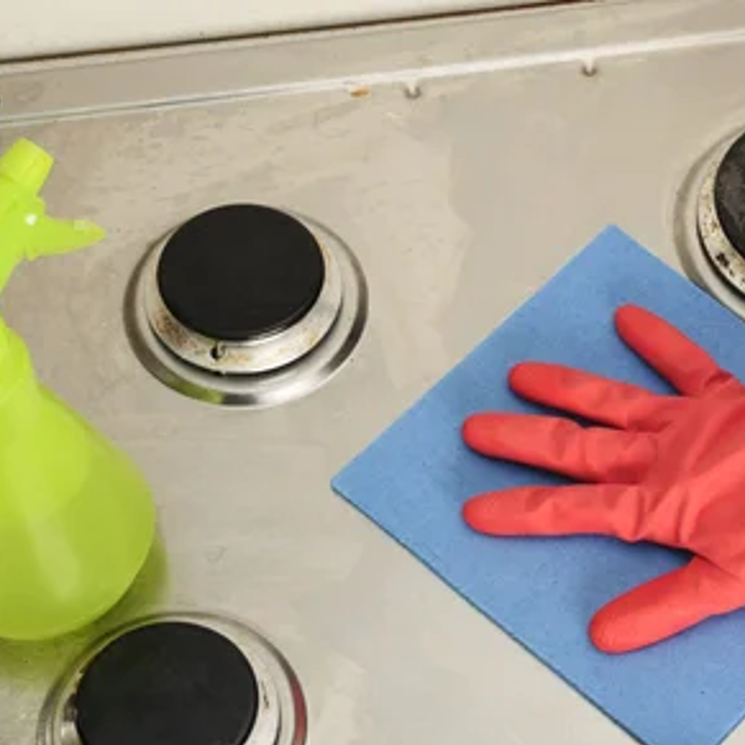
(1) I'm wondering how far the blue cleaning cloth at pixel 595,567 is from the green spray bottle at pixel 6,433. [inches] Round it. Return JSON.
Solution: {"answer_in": 10}
